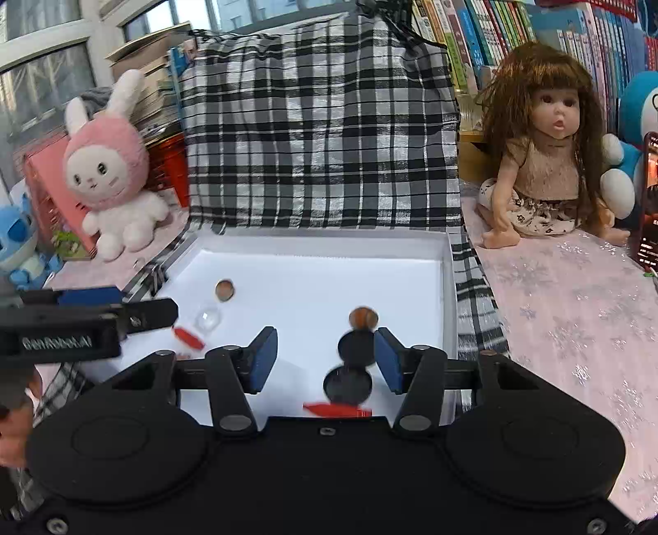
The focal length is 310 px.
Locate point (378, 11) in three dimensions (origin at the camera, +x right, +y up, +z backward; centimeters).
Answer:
(6.6, 31.7, -29.4)

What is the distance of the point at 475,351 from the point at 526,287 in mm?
94

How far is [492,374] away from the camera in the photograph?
0.232 feet

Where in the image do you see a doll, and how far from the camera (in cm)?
(547, 165), 27.0 cm

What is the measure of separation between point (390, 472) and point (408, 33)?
0.406 m

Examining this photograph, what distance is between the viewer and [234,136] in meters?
0.389

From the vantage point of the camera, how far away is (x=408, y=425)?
0.055 m

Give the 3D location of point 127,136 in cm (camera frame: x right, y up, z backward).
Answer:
(-29.3, 18.1, -35.5)

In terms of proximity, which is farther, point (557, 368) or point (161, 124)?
point (161, 124)

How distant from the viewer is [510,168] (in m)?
0.294

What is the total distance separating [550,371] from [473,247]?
0.155 meters

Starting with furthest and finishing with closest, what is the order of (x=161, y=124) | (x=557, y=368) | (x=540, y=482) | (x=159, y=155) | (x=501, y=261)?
1. (x=159, y=155)
2. (x=161, y=124)
3. (x=501, y=261)
4. (x=557, y=368)
5. (x=540, y=482)

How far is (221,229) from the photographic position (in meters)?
0.353

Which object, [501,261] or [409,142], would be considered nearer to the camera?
[501,261]

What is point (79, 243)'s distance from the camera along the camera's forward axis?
440mm

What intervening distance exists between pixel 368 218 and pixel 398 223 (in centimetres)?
3.7

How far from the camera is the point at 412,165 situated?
0.341 m

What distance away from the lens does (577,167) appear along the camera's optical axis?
0.257 meters
